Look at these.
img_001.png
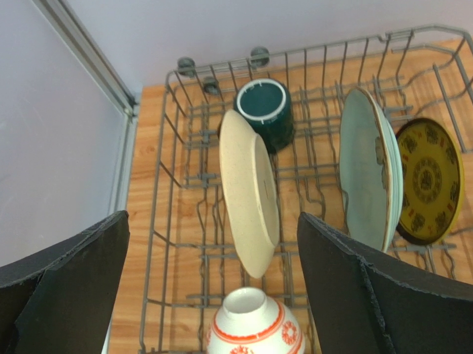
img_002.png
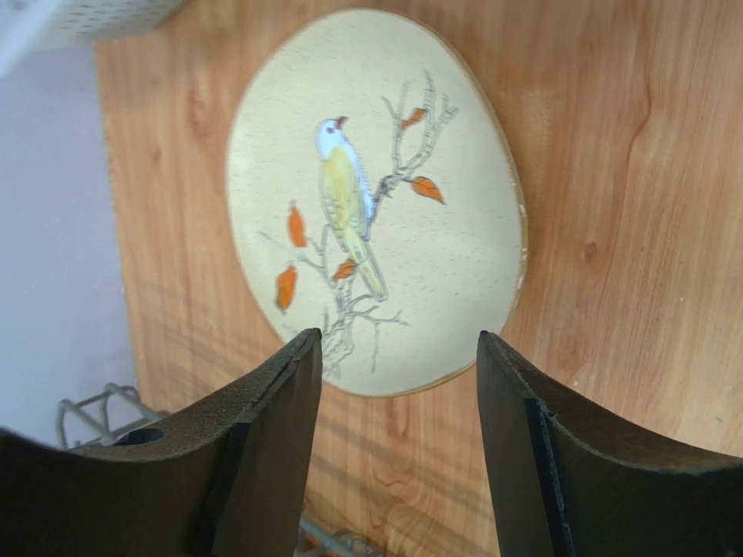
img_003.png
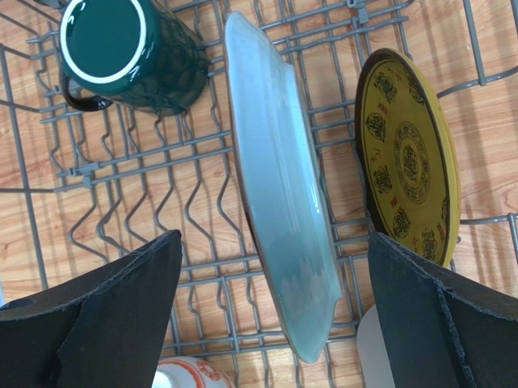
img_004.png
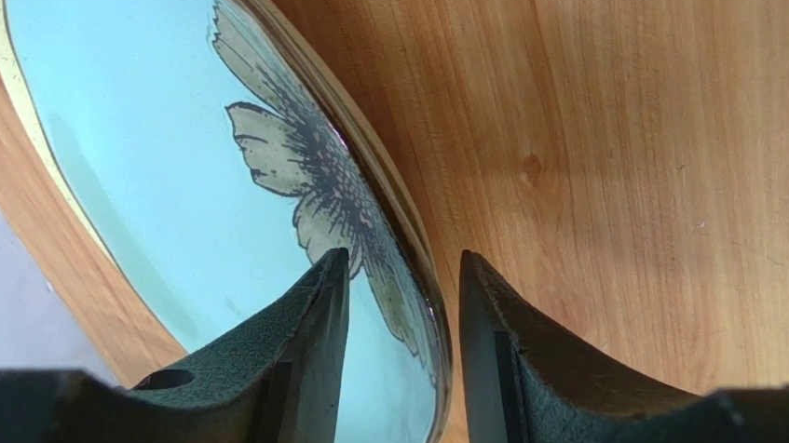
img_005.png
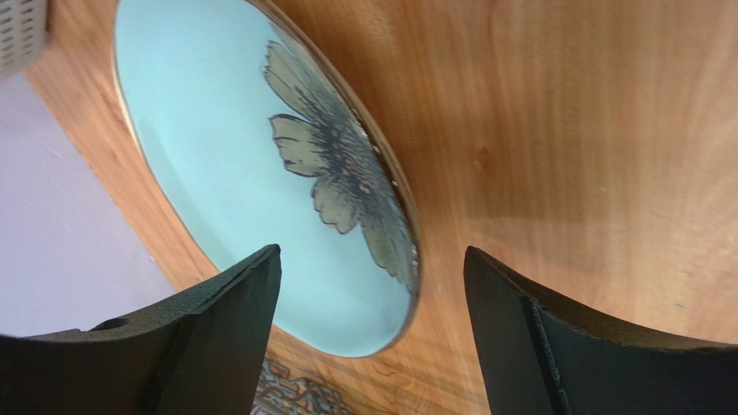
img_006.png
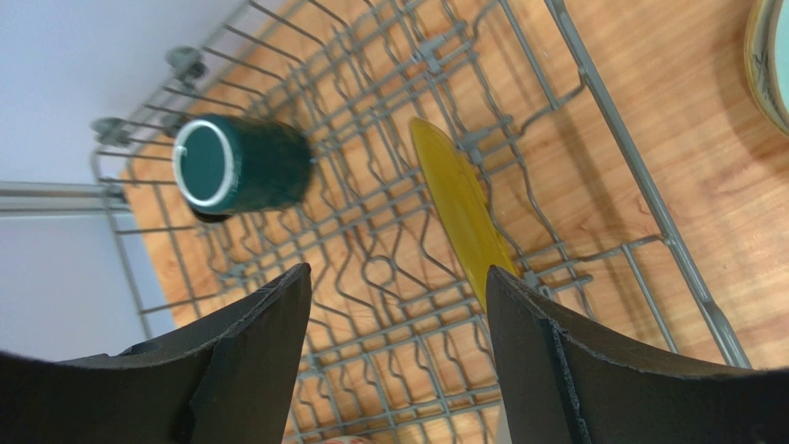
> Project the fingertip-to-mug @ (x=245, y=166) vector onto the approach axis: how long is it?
15.8 cm.
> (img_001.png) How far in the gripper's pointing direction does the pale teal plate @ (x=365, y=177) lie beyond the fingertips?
16.7 cm.
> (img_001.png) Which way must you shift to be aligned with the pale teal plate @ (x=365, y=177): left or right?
Right.
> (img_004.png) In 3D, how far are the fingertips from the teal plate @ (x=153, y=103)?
10.3 cm.
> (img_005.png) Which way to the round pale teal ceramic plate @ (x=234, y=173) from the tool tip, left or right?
Left.
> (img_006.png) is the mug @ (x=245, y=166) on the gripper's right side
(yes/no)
No.
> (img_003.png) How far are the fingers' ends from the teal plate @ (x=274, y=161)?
3.8 cm.
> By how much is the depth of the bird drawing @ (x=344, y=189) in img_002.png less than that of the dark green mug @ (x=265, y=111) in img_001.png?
16.6 cm.
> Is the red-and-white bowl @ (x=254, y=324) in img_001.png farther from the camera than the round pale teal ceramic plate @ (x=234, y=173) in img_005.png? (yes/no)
Yes.
